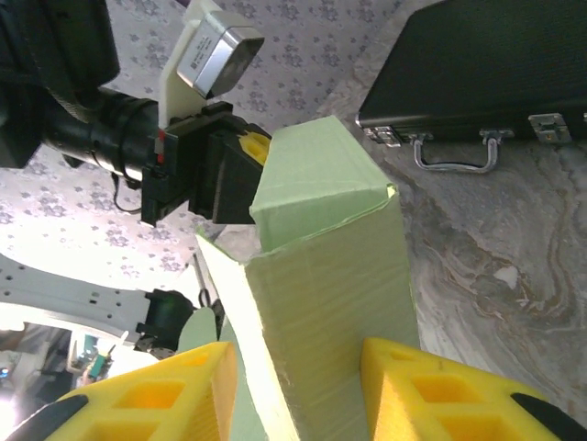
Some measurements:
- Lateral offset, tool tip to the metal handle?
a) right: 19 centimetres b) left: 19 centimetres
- a
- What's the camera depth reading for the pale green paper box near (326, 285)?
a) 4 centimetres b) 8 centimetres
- b
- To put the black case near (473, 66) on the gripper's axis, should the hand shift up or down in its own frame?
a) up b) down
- a
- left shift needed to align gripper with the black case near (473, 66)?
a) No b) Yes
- a
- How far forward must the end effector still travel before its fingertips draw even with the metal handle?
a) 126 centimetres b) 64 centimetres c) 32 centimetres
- c
